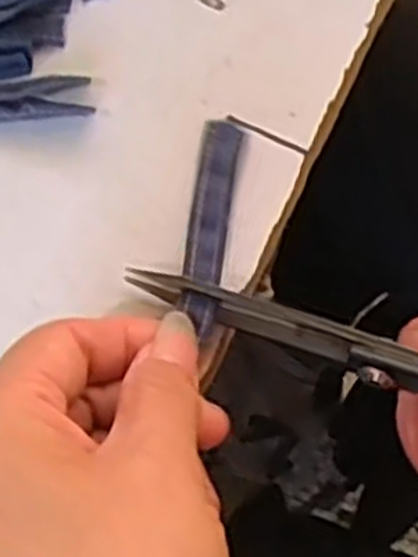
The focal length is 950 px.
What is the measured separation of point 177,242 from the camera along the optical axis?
29.3 centimetres

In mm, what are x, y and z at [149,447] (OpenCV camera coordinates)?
(-14, 39, 221)

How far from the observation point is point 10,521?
0.663 feet

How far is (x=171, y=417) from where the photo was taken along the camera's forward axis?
23.4cm

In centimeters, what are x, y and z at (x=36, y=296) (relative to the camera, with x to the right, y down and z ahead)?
(-5.3, 0.5, 29.0)

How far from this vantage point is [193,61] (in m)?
0.303

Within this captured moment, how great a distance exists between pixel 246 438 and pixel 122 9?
0.793 metres

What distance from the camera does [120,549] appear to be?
0.647 feet

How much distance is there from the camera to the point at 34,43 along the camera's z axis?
0.303 meters

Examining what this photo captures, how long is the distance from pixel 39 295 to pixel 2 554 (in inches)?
4.11

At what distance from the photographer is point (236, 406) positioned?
1.048 metres

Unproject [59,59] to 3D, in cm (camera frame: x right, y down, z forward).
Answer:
(-4.8, -7.1, 30.4)

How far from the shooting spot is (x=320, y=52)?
303mm

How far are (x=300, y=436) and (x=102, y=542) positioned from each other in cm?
86.4

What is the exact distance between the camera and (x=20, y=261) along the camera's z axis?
29.2 cm
